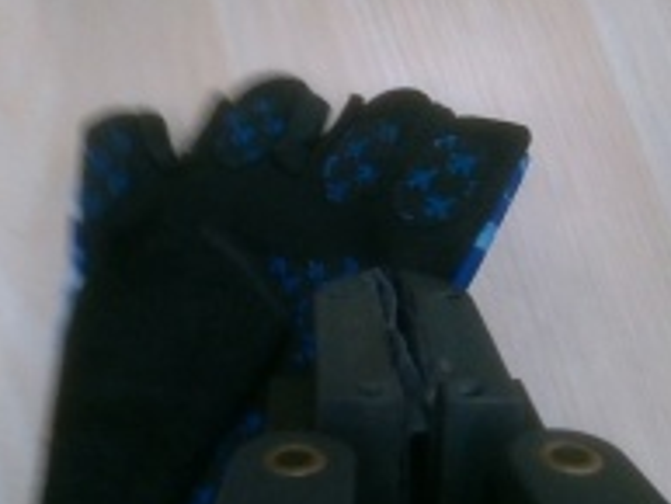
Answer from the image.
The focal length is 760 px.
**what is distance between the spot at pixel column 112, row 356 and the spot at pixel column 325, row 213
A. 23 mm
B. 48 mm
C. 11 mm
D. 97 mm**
B

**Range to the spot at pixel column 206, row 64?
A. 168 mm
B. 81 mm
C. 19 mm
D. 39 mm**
A

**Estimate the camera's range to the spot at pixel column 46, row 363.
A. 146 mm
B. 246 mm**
A

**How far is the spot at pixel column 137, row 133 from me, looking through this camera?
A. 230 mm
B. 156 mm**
B

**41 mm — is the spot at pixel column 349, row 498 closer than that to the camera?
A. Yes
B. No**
B

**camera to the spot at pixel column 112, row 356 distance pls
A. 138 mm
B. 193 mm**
A

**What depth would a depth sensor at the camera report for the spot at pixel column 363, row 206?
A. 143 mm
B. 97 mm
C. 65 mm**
A

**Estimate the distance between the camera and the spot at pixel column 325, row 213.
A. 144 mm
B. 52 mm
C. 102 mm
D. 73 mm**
A

